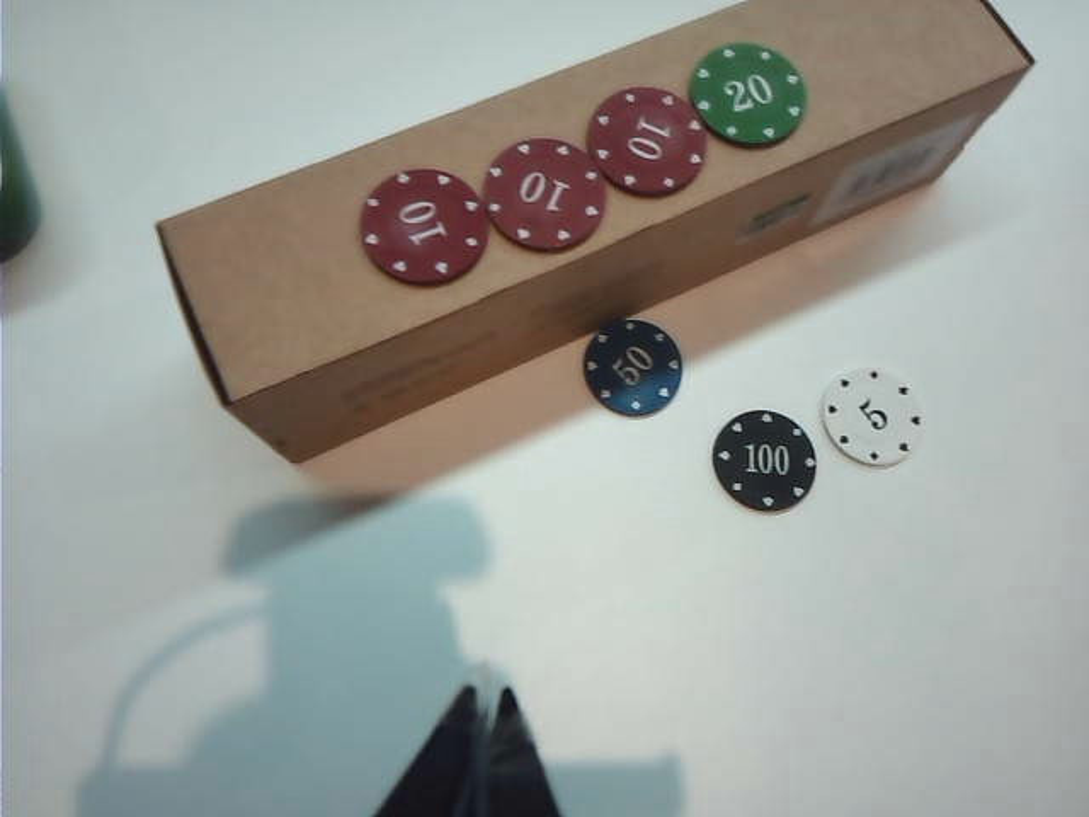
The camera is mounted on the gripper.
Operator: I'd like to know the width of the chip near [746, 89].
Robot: About 1.5 in.
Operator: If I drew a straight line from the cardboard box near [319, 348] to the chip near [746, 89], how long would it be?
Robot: About 6.4 in.
